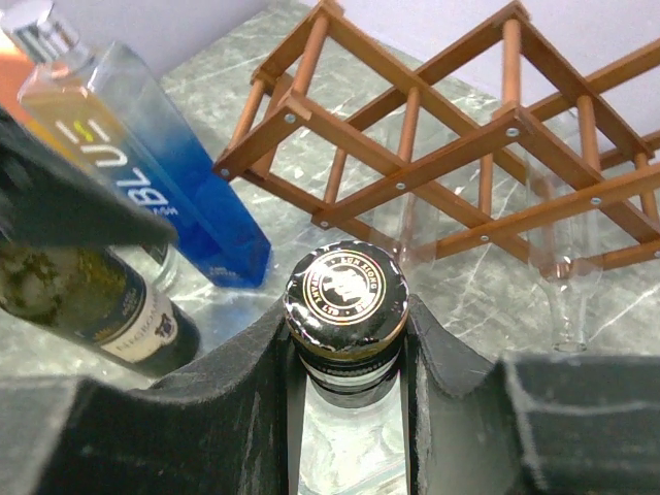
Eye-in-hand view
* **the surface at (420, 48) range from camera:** 65.9 centimeters
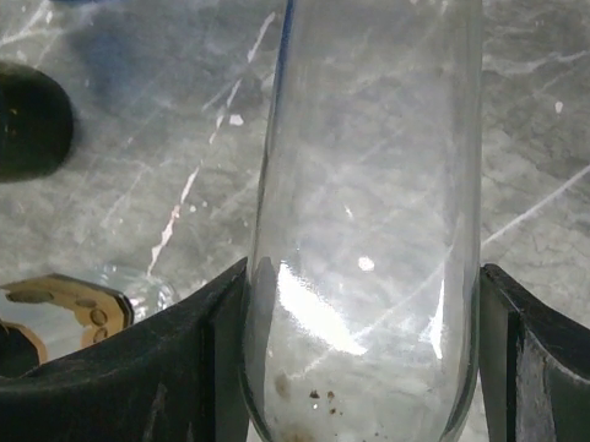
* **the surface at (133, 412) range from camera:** 7.4 centimeters
